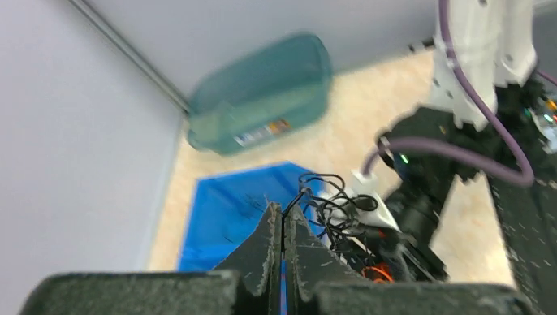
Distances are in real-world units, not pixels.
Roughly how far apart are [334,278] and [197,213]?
617 millimetres

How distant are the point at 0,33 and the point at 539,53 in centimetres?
98.2

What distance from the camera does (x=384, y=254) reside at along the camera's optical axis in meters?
0.325

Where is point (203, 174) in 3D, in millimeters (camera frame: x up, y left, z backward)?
(-42, 186, -873)

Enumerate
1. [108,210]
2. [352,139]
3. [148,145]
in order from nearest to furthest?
[352,139], [108,210], [148,145]

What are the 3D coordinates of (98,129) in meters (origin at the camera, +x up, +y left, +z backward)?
(0.063, 0.405, -0.794)

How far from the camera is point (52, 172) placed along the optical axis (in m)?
0.680

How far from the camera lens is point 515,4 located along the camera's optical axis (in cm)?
37.3

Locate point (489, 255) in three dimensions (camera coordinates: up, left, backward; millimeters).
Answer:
(-143, -308, -500)

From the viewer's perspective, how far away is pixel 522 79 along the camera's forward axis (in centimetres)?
44.8

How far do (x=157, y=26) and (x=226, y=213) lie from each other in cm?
48.4

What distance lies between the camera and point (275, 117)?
0.737 m

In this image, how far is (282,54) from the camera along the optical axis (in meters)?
0.875

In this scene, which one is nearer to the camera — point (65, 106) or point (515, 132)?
point (515, 132)

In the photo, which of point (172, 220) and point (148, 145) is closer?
point (172, 220)

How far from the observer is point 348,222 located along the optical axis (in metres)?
0.318

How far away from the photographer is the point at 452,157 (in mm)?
329

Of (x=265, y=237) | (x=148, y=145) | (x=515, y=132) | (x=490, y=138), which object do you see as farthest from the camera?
(x=148, y=145)

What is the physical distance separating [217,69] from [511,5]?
716 millimetres

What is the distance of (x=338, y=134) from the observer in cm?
74.5

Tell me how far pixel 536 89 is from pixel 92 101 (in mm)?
835

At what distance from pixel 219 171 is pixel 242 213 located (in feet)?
0.503

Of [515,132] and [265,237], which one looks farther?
[515,132]
